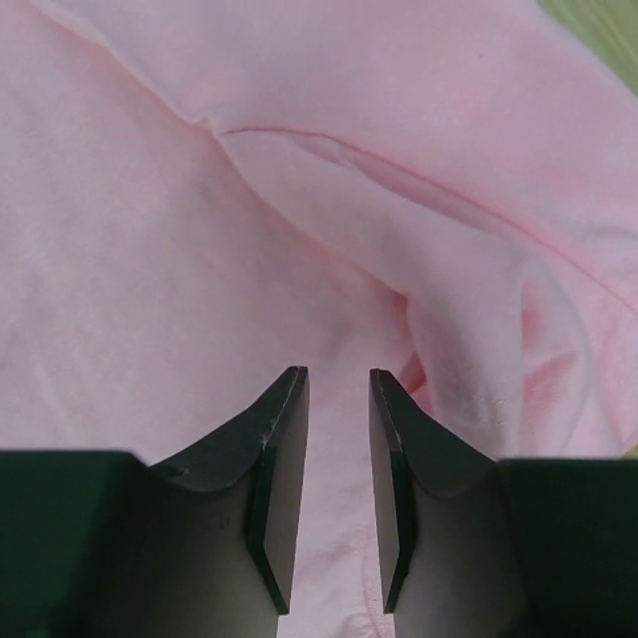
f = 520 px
Query: how much do we shift the wrist sideways to center the fingers on the pink cloth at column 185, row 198
A rough figure will do. Use a full sentence.
Result: The side offset from the fingertips to the pink cloth works out to 45 mm to the left.
Query: Estimate the distance from the camera to the pink cloth. A rough figure will do. Use a full sentence.
Result: The distance from the camera to the pink cloth is 154 mm.
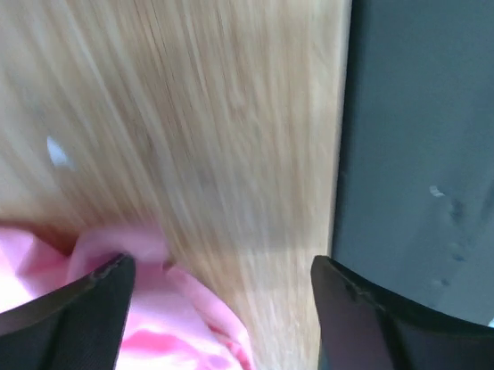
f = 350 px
Query: how much do we shift the wrist sideways to center the fingers on the pink cloth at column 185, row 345
A rough figure will do. Use a full sentence.
Result: The side offset from the fingertips to the pink cloth works out to 25 mm to the left.
Query: Estimate the distance from the camera to the pink cloth. A rough figure will do. Use a full sentence.
Result: The distance from the camera to the pink cloth is 208 mm.
